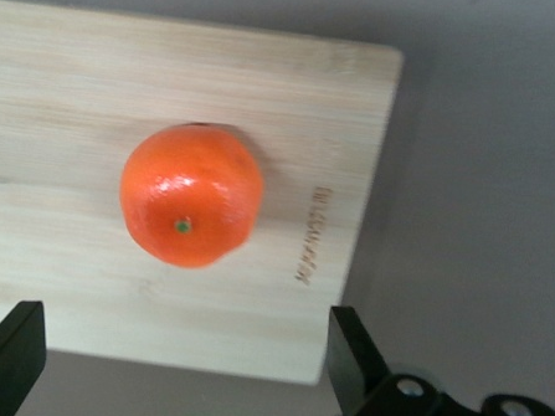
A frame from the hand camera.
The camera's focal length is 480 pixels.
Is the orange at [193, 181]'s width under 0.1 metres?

yes

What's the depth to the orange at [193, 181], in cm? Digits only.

23.1

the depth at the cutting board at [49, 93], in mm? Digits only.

272

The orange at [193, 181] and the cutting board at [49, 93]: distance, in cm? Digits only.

10.5

